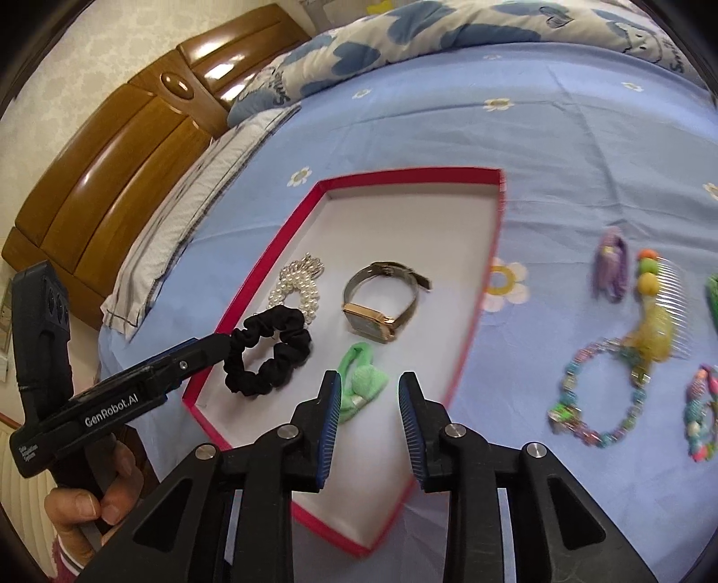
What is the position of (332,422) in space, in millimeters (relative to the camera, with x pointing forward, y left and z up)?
(93, 12, -41)

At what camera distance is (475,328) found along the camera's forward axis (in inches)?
6.56

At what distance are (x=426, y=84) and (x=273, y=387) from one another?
558mm

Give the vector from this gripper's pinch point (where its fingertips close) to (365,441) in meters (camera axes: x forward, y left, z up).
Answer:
(0.029, 0.001, -0.047)

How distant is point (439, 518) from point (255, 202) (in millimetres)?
478

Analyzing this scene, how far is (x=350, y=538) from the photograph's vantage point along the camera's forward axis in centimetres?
12.1

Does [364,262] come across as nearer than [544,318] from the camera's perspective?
No

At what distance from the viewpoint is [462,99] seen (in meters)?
0.315

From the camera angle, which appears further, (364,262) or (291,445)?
(364,262)

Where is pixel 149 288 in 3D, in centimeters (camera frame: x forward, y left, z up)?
(43.8, 44.2, 4.1)

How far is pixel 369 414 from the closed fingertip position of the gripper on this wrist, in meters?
0.049

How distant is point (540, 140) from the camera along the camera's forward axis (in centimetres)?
21.7

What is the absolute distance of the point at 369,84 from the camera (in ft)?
1.696

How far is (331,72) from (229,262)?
0.681m

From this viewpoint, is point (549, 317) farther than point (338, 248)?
No

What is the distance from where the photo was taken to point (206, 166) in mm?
558

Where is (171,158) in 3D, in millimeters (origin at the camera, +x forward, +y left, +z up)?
(701, 696, 539)

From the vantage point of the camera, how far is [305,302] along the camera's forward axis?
232 mm

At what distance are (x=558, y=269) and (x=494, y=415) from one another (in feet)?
0.359

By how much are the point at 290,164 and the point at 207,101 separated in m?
0.814

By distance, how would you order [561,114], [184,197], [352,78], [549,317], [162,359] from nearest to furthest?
[162,359]
[549,317]
[561,114]
[184,197]
[352,78]

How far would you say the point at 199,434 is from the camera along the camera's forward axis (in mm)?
214

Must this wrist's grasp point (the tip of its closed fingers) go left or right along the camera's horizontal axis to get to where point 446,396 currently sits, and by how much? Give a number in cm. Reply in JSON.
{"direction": "right", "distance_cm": 4.7}

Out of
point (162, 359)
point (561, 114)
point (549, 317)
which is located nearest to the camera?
point (162, 359)

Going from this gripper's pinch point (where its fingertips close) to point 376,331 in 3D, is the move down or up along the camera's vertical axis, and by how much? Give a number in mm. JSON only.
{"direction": "up", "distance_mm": 21}

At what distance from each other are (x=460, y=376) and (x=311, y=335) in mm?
121

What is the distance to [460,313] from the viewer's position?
0.577ft
